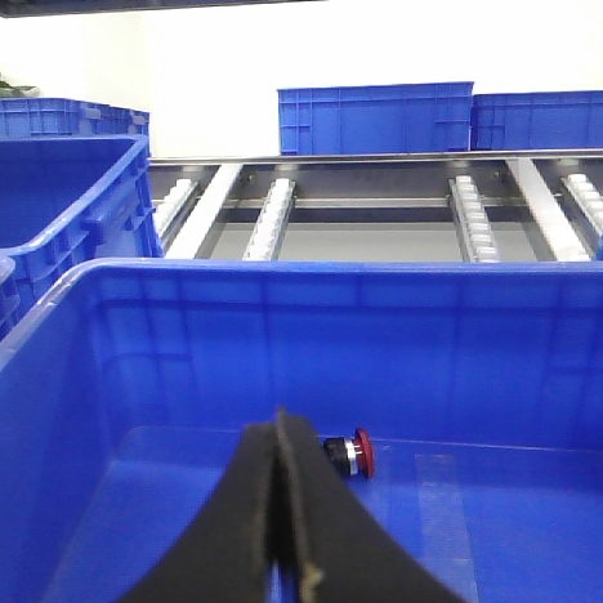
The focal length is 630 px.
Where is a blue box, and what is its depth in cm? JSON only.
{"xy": [410, 116], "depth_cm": 144.7}
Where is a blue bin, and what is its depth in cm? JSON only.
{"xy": [513, 392], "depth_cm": 48.1}
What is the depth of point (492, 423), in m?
0.50
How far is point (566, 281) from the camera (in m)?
0.43
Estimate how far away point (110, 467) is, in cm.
51.5
